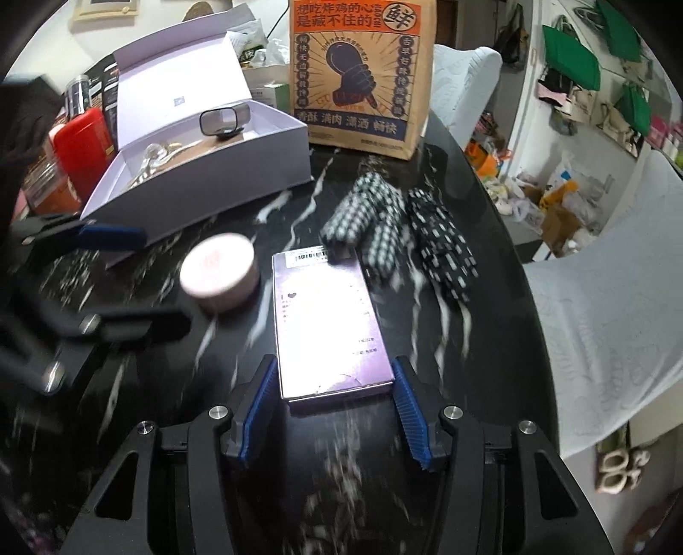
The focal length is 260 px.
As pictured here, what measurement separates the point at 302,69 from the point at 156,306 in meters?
0.293

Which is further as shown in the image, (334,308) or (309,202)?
(309,202)

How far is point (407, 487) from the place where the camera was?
91 millimetres

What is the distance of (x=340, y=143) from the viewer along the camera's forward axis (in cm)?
28.1

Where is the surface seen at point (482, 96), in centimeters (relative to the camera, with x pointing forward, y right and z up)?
(37.9, 31.1, 41.4)

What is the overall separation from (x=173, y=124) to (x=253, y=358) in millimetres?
374

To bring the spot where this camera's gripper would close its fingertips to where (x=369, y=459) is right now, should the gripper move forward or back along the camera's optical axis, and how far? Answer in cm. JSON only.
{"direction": "back", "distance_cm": 2.8}

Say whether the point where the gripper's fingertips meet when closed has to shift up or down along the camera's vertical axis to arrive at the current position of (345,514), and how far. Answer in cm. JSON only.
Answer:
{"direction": "down", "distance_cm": 6.1}

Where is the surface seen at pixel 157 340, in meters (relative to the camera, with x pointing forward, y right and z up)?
(0.088, -0.073, -0.020)

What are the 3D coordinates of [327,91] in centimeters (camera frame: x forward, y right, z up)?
(23.5, -1.0, 22.7)

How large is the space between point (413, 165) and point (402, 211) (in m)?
0.107

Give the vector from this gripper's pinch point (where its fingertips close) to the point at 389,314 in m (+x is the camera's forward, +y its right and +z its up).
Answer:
(0.019, 0.029, 0.024)

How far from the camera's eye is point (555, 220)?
3.804 feet

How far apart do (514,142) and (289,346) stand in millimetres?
2046

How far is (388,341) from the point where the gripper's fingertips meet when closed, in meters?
0.030

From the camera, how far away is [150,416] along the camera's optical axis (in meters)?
0.107

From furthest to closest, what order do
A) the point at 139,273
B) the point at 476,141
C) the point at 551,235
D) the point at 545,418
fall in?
the point at 476,141, the point at 551,235, the point at 139,273, the point at 545,418

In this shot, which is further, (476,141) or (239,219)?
(476,141)

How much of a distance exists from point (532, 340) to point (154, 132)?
1.628 feet

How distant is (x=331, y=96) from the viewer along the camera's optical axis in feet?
0.782

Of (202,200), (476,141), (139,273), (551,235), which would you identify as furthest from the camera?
(476,141)

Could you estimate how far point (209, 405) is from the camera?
11.5cm

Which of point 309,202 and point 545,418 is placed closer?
point 545,418

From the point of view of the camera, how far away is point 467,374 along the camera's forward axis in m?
0.124

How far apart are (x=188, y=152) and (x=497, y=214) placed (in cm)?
32.6

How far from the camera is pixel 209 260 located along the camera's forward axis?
0.480ft

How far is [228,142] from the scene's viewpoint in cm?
23.5
